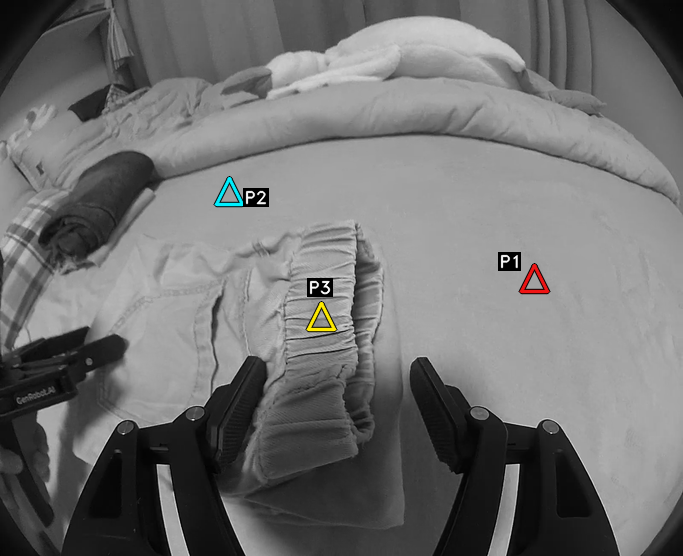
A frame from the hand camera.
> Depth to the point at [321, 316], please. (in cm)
10.8 cm.
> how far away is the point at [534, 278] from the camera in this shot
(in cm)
13.1 cm.
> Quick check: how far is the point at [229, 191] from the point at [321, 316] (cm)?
22.3 cm.
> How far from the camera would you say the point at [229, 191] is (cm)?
25.8 cm.
